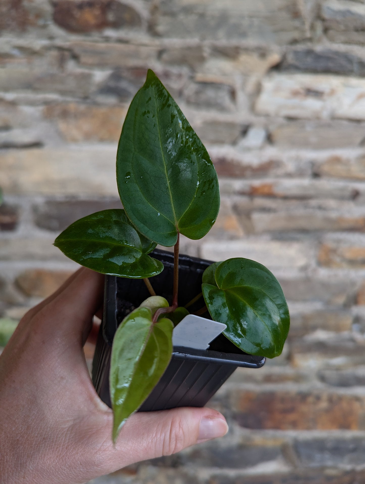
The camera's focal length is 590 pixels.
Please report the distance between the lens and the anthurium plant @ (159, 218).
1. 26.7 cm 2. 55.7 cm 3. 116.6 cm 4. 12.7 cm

1.

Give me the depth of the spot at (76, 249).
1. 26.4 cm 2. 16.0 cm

1.

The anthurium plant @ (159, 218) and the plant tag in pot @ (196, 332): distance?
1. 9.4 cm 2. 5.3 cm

2.

